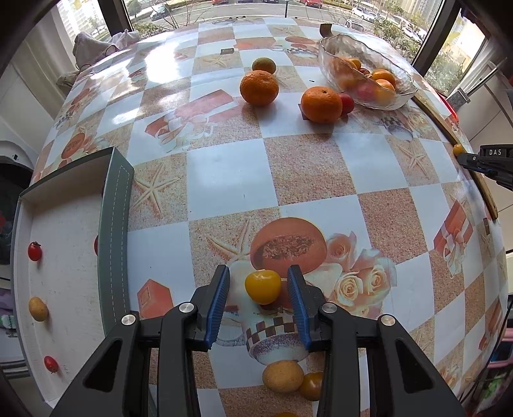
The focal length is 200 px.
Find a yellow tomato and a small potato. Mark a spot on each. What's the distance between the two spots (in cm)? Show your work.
Yellow tomato: at (262, 284), depth ≈ 11.0 cm
Small potato: at (282, 377), depth ≈ 9.0 cm
Difference across the image ≈ 5.8 cm
Depth difference = 11.0 - 9.0 = 2.0 cm
Distance = sqrt(difference across the image^2 + depth difference^2) = sqrt(5.8^2 + 2.0^2) = 6.1 cm
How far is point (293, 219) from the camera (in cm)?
13.9
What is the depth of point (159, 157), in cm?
15.5
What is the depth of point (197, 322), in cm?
7.0
